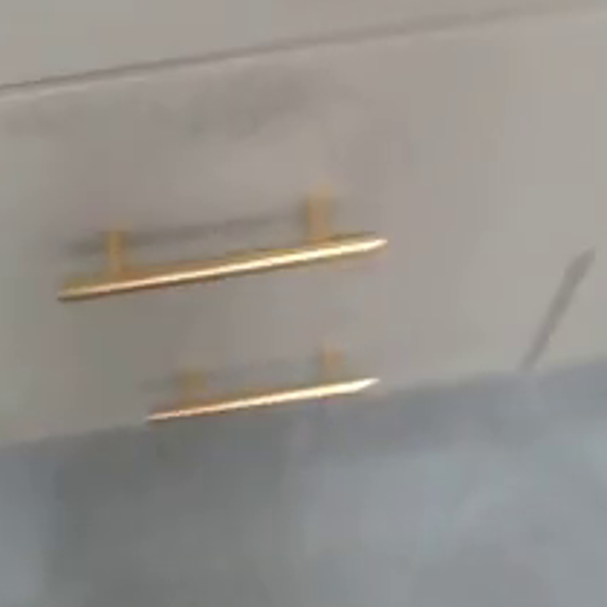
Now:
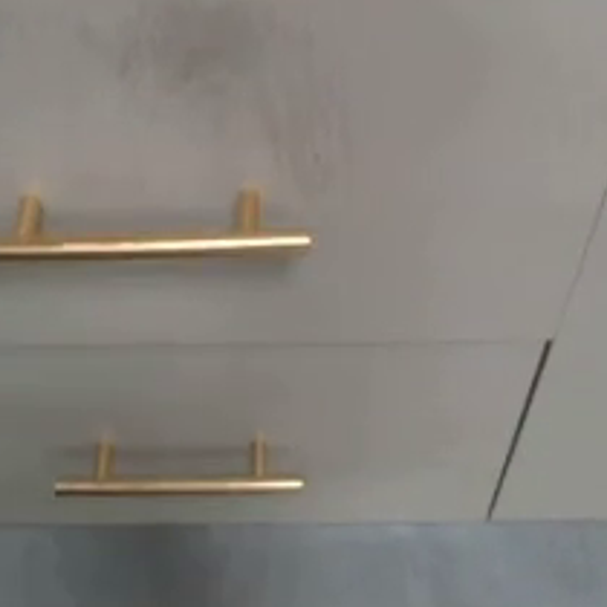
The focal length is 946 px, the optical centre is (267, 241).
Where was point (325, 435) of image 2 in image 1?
[379, 340]
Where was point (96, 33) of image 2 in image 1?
[187, 130]
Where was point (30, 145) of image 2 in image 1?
[129, 205]
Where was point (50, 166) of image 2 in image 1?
[146, 215]
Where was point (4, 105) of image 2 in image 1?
[107, 184]
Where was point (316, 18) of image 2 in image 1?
[374, 93]
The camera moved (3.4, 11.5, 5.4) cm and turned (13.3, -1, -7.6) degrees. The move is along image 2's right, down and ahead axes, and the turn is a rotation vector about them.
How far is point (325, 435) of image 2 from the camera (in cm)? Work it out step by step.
In image 1: (379, 340)
Lens distortion: small
Corrected for the turn = (379, 340) rotated by (-13.3, 1, 7.6) degrees = (372, 588)
Shift in y = 588 - 435 = 153 px
Pixels from centre = 588 - 241 = 347 px
Depth = (focal length * move down - pixels from centre * move ahead) / shift = (946 * 11.5 - 347 * 5.4) / 153 = (10879 - 1873.8) / 153 = 9005.2 / 153 = 58.9 cm
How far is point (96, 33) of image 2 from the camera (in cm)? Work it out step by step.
In image 1: (187, 130)
Lens distortion: small
Corrected for the turn = (187, 130) rotated by (-13.3, 1, 7.6) degrees = (204, 341)
Shift in y = 341 - 33 = 308 px
Pixels from centre = 341 - 241 = 100 px
Depth = (focal length * move down - pixels from centre * move ahead) / shift = (946 * 11.5 - 100 * 5.4) / 308 = (10879 - 540) / 308 = 10339 / 308 = 33.6 cm
